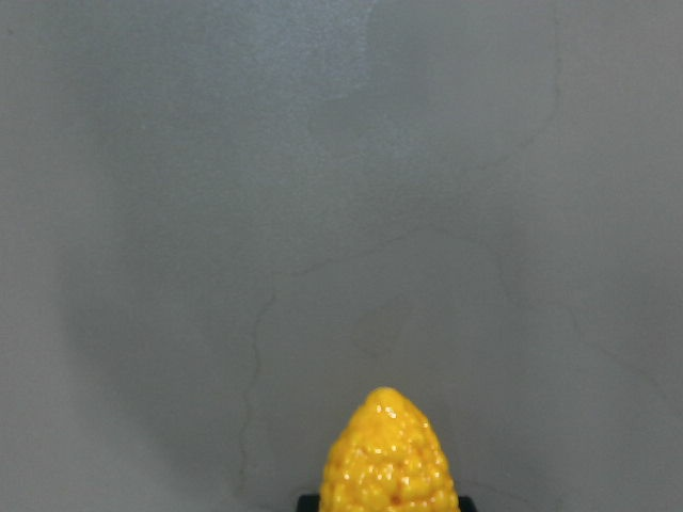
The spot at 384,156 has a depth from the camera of 152 mm.
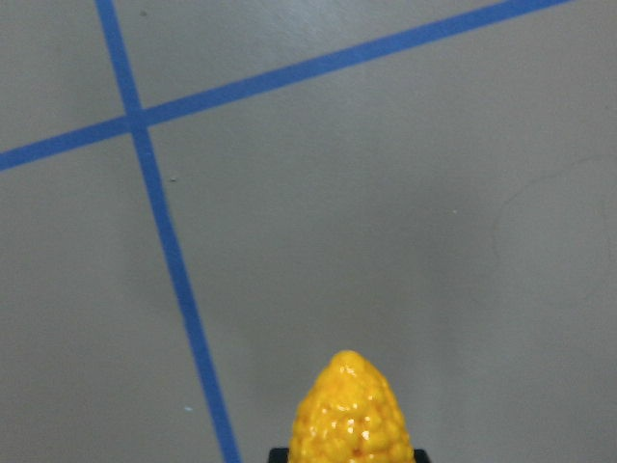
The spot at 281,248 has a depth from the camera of 248 mm.
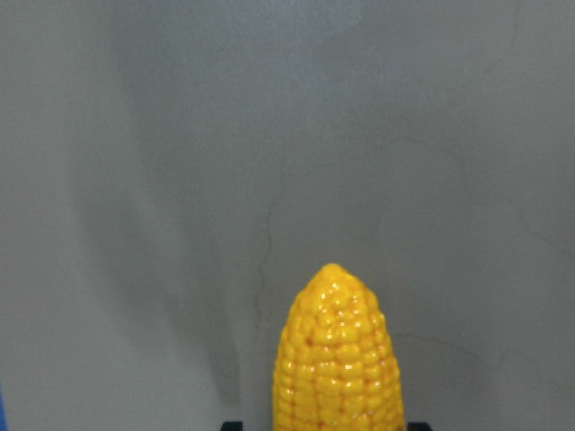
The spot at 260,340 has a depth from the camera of 170 mm.
